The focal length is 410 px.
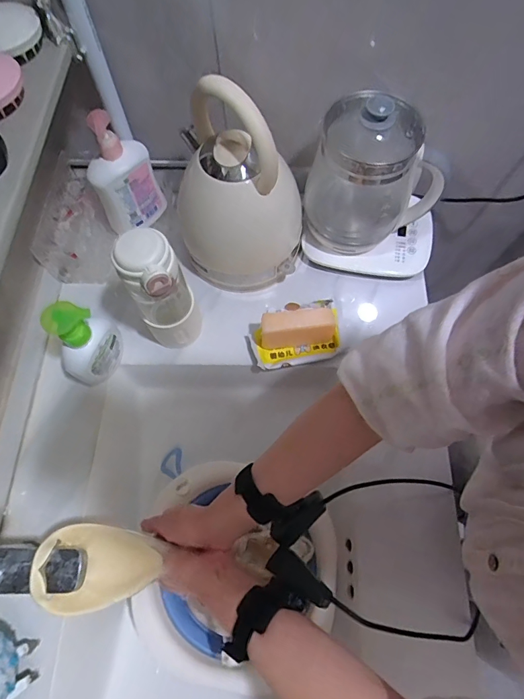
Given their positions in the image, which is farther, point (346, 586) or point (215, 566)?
point (346, 586)

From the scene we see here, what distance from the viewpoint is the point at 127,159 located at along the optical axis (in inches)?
22.83

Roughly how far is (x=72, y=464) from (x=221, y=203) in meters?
0.424

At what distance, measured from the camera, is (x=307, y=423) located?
42.0 cm

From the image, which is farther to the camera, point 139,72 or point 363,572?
point 139,72

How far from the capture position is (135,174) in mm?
592

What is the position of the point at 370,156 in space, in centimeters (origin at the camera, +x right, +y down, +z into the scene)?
(15.3, -27.3, 57.8)

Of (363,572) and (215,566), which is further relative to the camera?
(363,572)

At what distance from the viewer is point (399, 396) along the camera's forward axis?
336 millimetres

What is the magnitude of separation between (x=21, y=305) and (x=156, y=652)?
1.650ft

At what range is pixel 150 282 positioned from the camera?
0.446 m

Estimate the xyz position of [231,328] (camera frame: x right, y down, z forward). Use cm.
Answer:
(-5.3, -3.7, 70.8)

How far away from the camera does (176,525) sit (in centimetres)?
47.9

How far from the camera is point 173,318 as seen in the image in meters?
0.557

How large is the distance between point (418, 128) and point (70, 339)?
516mm

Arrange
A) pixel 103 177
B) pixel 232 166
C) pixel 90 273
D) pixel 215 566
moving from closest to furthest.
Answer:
pixel 215 566 < pixel 232 166 < pixel 103 177 < pixel 90 273

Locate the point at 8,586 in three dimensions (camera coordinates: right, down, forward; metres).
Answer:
(-0.260, 0.243, 0.419)

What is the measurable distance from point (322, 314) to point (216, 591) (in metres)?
0.358

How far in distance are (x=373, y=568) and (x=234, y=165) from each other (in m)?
0.546

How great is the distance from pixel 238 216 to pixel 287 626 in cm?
47.7

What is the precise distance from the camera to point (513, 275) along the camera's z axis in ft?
0.957

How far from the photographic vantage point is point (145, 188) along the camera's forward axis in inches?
24.66

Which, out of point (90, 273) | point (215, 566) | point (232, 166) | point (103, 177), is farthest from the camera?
point (90, 273)
